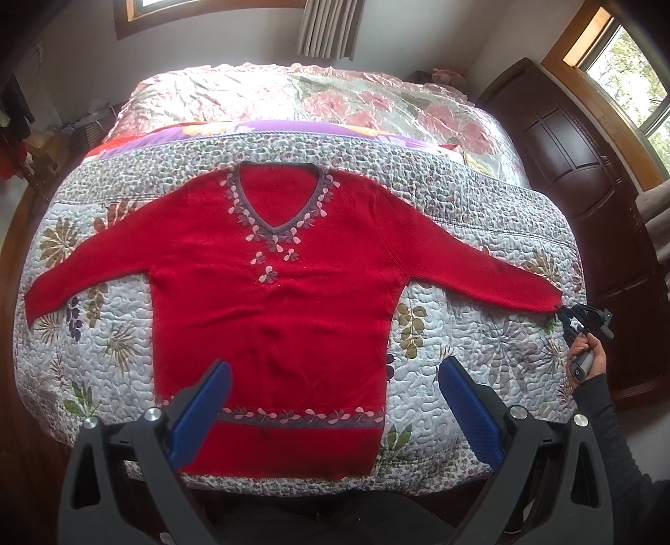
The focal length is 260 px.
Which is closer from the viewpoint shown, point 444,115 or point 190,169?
point 190,169

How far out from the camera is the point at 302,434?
1.165 feet

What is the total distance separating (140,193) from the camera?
0.412m

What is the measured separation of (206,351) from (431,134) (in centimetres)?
112.9

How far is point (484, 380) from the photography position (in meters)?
0.448

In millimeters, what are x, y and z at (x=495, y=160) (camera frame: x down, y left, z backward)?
(-521, -673, -827)

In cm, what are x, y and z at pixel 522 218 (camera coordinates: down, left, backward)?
(-16.7, -47.3, -50.6)

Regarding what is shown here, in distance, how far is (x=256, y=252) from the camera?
1.385 feet

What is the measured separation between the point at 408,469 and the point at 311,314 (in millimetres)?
353

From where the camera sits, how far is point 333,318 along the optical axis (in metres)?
0.409

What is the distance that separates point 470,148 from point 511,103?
63.1cm

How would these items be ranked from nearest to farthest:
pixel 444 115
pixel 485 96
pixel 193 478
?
pixel 193 478 → pixel 444 115 → pixel 485 96

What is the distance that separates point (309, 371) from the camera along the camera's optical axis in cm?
37.8

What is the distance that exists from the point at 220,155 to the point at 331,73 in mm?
991

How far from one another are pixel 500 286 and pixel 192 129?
32.21 inches

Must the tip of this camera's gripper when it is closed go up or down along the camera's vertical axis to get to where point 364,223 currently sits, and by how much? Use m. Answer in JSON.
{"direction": "up", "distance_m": 0.148}

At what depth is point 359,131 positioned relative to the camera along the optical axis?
50.4cm

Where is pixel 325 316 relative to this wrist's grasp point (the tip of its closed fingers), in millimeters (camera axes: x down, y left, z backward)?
(15, 15, -278)

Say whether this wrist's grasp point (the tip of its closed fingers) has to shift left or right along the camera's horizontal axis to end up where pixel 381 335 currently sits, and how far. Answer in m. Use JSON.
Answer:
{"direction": "right", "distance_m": 0.077}

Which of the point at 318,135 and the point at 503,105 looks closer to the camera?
the point at 318,135

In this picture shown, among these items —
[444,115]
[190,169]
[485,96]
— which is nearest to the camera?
[190,169]

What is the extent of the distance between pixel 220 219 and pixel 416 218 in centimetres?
38.0

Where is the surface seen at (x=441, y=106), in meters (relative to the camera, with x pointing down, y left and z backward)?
(-0.866, -0.520, -0.947)

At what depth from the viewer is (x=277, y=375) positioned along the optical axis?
370mm

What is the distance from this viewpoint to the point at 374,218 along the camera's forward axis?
18.42 inches

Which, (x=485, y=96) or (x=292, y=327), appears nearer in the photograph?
(x=292, y=327)

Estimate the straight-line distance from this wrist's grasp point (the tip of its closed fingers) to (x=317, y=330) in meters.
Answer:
0.272
